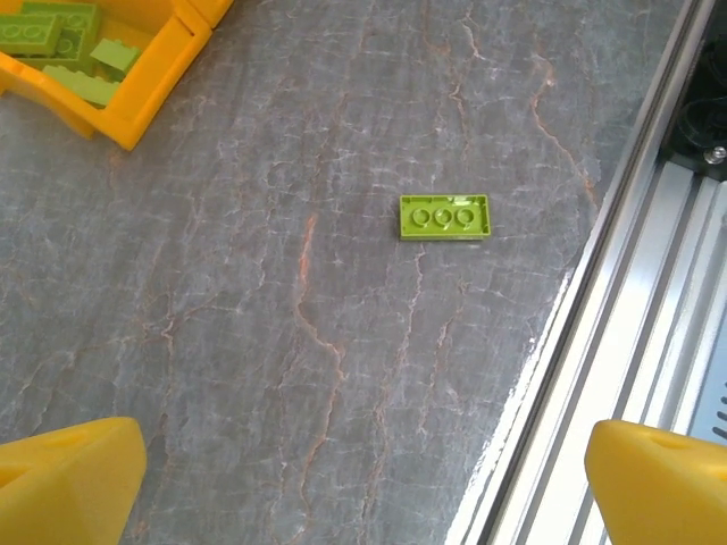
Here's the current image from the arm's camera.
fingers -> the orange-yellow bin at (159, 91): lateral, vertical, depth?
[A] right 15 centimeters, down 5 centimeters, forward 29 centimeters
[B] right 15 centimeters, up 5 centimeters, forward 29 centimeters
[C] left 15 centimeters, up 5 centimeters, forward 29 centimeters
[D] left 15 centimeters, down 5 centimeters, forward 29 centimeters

C

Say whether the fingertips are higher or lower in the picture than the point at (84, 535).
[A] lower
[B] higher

B

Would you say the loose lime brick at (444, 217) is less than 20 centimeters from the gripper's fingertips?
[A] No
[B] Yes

A

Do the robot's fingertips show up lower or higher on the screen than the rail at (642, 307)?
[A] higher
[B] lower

B

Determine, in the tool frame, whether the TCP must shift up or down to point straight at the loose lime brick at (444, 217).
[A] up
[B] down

B

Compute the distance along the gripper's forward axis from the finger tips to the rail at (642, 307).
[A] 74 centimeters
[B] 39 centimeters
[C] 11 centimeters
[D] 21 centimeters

D

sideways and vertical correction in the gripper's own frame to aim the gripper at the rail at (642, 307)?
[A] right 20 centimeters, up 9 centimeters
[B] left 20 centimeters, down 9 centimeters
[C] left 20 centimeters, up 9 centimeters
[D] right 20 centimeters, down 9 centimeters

D

